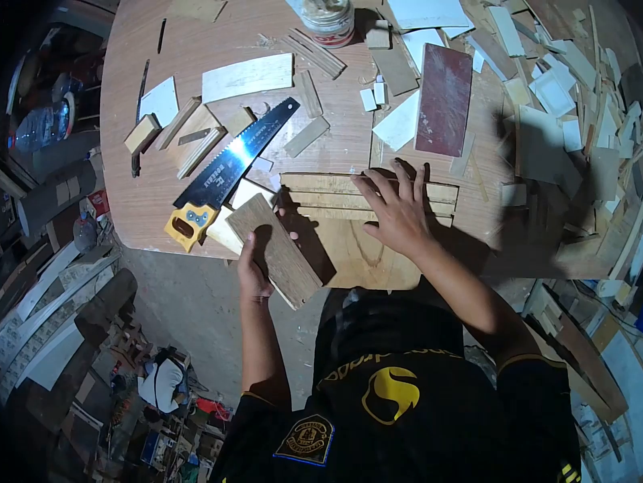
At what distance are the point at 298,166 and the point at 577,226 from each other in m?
0.757

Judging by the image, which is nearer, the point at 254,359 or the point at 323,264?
the point at 254,359

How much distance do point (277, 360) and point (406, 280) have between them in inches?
13.30

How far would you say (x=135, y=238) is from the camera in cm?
62.8

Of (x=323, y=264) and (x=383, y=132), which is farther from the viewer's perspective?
(x=323, y=264)

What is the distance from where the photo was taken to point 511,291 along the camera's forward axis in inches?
54.06

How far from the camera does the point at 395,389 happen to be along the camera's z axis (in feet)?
0.807

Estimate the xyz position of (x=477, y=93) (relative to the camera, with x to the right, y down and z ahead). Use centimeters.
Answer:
(29.0, -29.4, 34.5)

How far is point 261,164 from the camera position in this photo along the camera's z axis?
0.476 metres

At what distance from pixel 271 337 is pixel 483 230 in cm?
50.4

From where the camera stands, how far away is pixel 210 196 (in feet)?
1.616

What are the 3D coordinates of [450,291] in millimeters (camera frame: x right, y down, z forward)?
(203, 80, 347)

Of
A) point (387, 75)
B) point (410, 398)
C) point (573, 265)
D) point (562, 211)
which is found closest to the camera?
point (410, 398)

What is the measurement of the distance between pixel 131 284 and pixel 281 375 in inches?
92.38

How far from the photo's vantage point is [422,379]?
0.903 m

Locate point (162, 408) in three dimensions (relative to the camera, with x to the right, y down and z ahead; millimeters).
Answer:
(-1635, 1585, 1633)

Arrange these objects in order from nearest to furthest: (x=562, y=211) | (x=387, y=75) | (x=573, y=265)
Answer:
(x=387, y=75), (x=562, y=211), (x=573, y=265)

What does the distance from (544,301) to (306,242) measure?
1.896m

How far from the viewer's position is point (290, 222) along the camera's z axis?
51.8 cm

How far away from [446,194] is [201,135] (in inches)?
20.50

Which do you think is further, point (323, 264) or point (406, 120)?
point (323, 264)

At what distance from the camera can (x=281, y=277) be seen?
17.74 inches

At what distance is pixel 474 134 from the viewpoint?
0.384 meters
